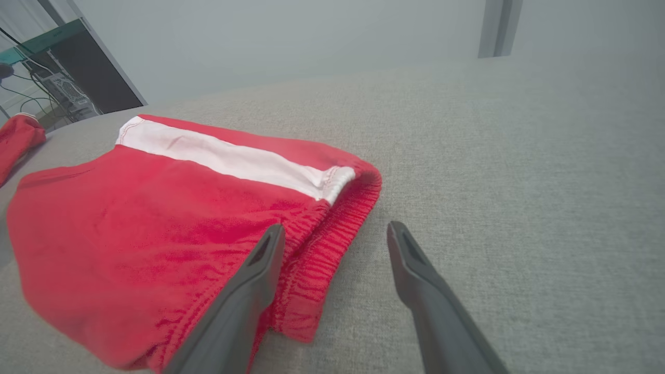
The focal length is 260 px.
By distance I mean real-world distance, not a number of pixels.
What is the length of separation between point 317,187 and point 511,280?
10.3 centimetres

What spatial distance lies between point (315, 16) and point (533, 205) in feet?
1.845

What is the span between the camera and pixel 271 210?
0.138m

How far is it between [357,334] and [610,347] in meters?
0.100

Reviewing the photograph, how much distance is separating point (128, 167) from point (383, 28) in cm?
52.6

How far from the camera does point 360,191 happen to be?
0.455 feet

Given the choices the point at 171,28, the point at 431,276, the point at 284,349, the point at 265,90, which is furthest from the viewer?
the point at 171,28

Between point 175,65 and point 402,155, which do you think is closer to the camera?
point 402,155

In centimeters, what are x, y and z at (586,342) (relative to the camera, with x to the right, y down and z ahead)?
(10.2, 6.2, 9.6)

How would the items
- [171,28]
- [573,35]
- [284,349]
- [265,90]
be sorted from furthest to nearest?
[171,28] > [573,35] > [265,90] > [284,349]

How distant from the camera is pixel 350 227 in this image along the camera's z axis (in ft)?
0.413

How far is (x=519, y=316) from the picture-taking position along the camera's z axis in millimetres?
107

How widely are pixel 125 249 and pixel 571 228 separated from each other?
9.93 inches

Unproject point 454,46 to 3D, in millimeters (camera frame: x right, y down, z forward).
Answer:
(259, -294, 533)

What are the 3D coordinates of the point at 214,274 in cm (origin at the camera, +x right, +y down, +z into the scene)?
(-5.7, 4.3, 12.4)

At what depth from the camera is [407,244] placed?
87 mm

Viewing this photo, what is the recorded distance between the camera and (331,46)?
1.888ft

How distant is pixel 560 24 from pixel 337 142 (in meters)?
0.579

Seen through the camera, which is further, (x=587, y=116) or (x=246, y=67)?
(x=246, y=67)

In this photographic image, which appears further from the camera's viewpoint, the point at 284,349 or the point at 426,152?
the point at 426,152

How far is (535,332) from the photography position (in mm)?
102

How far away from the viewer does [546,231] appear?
13.0cm

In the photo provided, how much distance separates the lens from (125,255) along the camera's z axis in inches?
5.87
